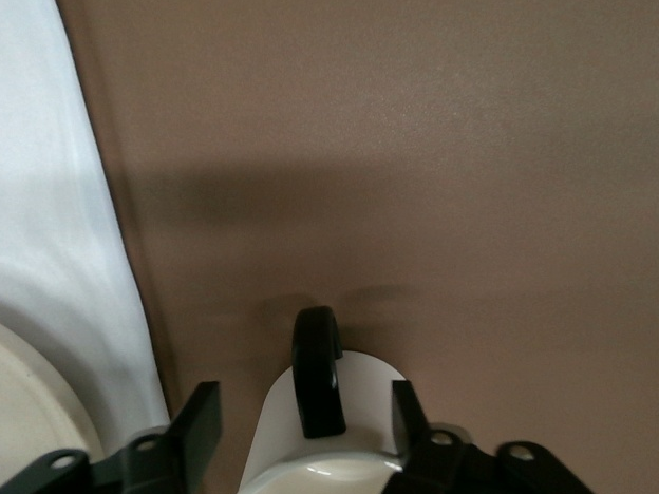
(1) Figure out whether the point at (643, 420) or the mug at (331, 441) is nearer the camera. Tell me briefly.
Solution: Should be the mug at (331, 441).
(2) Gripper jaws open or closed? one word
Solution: Open
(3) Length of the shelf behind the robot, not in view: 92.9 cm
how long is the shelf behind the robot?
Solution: 92.9 cm
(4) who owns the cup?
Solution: Can't tell from the photo.
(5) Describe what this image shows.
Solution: A black two-fingered gripper is over a white mug-like cup with a black handle on a brown surface, with a white cloth-like area and part of a round off-white object at the left.
